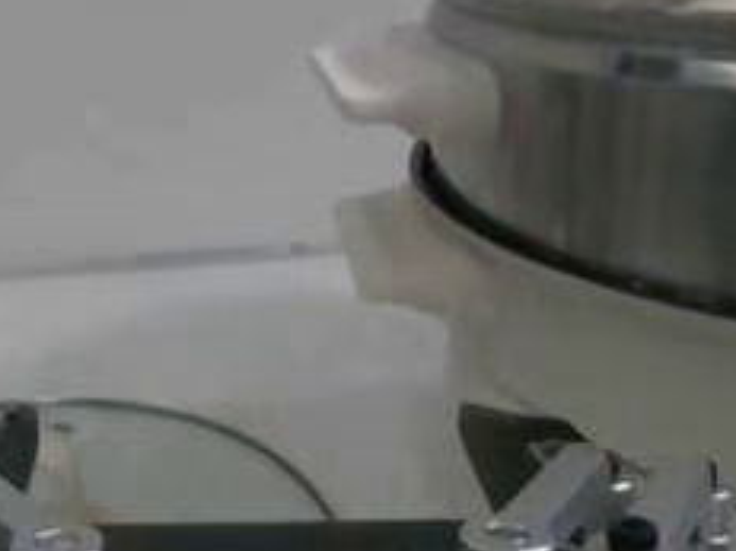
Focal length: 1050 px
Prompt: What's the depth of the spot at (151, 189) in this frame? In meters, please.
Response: 0.673

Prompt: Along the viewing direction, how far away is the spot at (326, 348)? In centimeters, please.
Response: 58.1

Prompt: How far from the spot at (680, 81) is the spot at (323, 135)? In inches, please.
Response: 17.2

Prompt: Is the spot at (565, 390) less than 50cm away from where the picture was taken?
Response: yes

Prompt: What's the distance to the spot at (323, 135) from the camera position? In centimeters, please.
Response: 67.6

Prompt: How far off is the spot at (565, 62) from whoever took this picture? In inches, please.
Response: 10.8

